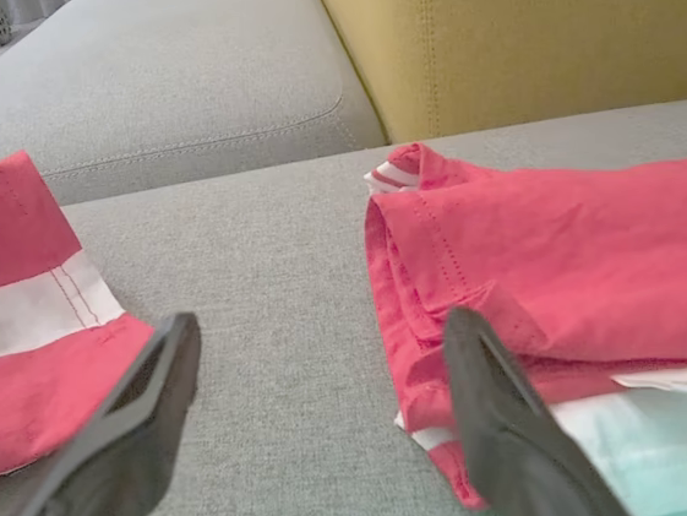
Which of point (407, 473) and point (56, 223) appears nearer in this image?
point (407, 473)

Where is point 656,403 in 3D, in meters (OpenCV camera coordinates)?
(0.087, 0.040, 0.169)

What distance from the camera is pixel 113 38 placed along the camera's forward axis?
813mm

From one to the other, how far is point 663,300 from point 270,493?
0.129 m

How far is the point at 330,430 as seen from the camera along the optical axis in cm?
19.2

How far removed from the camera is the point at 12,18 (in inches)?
131.72

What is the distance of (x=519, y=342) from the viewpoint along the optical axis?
6.76 inches

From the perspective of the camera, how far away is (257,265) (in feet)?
0.910

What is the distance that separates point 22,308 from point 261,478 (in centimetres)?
13.3

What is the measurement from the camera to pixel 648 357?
17.3cm

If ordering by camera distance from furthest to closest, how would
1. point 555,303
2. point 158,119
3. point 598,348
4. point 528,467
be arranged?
point 158,119
point 555,303
point 598,348
point 528,467

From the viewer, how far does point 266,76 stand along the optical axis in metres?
0.627

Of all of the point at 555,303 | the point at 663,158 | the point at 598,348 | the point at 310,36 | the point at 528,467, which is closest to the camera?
the point at 528,467

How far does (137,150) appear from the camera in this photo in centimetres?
55.8

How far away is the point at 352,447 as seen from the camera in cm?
18.7

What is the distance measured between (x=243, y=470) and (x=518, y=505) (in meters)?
0.126

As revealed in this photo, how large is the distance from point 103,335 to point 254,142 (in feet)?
1.167

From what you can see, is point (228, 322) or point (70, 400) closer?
point (70, 400)

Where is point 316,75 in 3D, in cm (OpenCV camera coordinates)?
(-2.8, -18.9, 63.4)

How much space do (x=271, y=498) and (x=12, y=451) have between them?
85 millimetres

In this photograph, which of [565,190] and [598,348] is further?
[565,190]

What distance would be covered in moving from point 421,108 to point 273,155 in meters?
0.140

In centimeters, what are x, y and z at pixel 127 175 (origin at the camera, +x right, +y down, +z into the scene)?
(-20.0, -7.6, 55.5)
